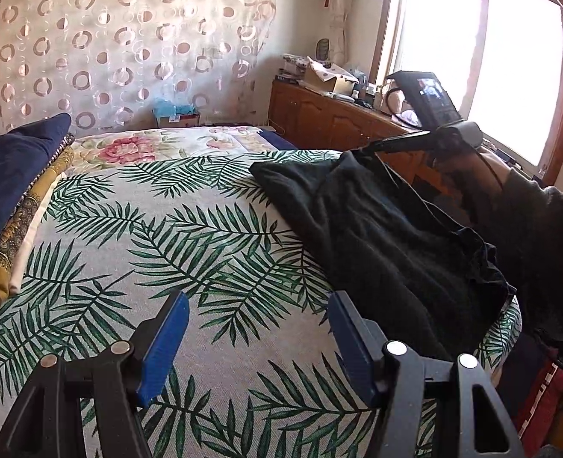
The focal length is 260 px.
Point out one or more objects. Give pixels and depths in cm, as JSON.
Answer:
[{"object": "palm-leaf printed sheet", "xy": [179, 269], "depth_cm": 20.8}, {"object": "soft black garment", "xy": [384, 226], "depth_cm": 28.5}]

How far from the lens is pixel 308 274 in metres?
0.233

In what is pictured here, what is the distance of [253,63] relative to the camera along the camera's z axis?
1.800 metres

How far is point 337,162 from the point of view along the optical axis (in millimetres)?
404

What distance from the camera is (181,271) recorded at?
0.677ft

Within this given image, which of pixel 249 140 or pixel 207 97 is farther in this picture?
pixel 207 97

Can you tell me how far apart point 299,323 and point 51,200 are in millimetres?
322

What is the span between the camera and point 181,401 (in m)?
0.124

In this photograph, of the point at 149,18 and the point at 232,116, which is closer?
the point at 149,18

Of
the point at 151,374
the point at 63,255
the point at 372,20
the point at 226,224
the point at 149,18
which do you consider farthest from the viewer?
the point at 372,20

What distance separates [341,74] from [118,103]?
62.63 inches

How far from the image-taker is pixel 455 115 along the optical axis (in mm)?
225

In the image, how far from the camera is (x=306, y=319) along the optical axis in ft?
0.639

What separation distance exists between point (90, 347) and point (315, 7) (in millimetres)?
2585

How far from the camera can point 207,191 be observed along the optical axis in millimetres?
310

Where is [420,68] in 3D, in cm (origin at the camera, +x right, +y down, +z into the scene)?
(97.4, -108.3, 138.0)

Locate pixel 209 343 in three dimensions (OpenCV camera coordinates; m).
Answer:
(-0.047, 0.077, 0.161)

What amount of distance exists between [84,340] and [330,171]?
353mm
